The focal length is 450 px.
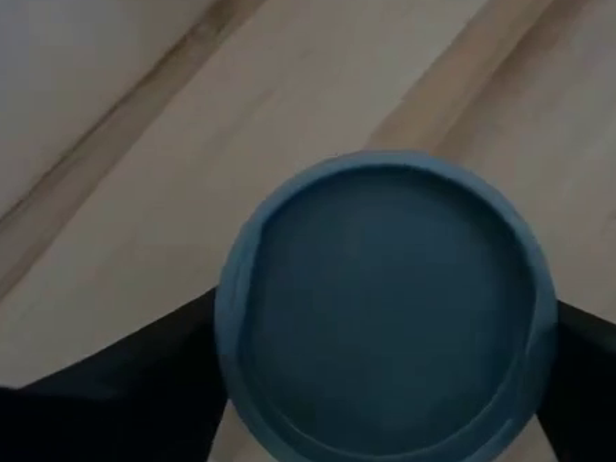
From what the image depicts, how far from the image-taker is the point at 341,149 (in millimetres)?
118

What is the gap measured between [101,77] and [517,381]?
0.122 meters

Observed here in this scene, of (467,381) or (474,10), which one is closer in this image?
(467,381)

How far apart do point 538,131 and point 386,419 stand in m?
0.085

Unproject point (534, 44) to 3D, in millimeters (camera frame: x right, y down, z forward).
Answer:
(62, -51, 117)

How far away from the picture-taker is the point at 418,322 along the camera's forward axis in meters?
0.087

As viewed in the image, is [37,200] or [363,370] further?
[37,200]

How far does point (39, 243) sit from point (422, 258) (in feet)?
0.322

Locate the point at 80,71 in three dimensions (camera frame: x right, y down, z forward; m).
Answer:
(-0.059, -0.041, 0.119)

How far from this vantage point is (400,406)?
8.7 centimetres

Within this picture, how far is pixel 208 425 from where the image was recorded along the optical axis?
8.7 cm

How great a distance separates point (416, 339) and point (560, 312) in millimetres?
29

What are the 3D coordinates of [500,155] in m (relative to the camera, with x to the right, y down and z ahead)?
(0.052, -0.021, 0.117)

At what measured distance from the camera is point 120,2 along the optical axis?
4.69 inches

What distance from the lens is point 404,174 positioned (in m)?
0.086

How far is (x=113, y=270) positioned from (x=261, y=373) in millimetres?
55

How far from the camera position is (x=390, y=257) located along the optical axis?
88 mm

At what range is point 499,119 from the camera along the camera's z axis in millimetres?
117

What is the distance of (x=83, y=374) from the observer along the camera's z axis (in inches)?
2.53

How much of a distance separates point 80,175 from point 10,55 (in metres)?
0.035

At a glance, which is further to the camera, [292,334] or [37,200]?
[37,200]
